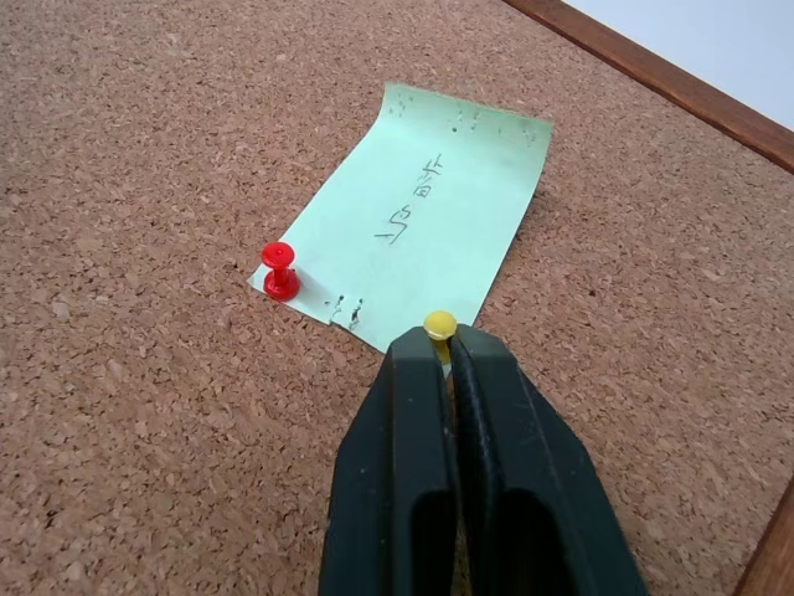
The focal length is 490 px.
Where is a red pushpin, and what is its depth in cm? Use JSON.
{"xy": [281, 267], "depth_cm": 10.2}
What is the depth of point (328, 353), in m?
0.11
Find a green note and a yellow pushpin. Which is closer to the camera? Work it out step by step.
Green note: pixel (428, 222), depth ≈ 12.8 cm
Yellow pushpin: pixel (439, 328), depth ≈ 9.6 cm
Compare the depths: 9.6 < 12.8
Closer to the camera: yellow pushpin
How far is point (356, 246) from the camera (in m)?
0.12
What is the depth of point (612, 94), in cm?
17.0
